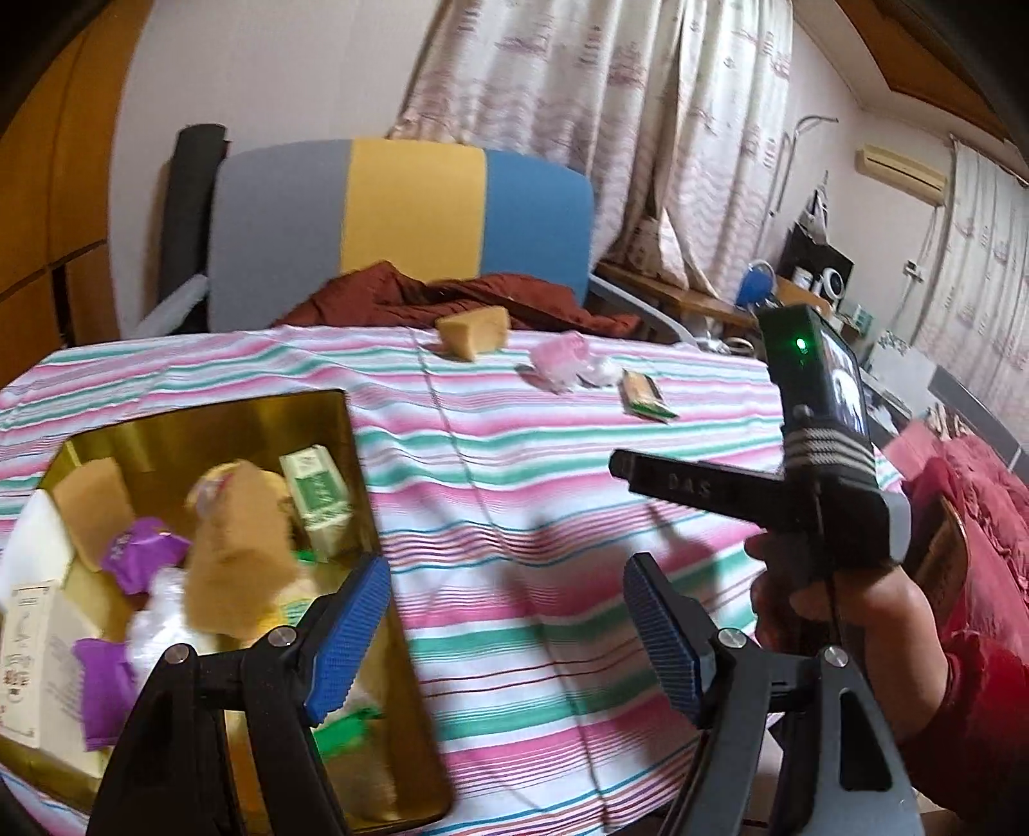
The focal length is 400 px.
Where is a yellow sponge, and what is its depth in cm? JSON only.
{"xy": [473, 332], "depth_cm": 45.1}
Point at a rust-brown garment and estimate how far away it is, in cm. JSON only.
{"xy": [377, 294], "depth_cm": 62.8}
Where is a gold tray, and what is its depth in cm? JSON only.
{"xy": [177, 462], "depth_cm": 24.1}
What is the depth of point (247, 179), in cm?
68.2
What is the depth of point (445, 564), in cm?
23.0
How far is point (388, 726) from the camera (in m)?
0.14
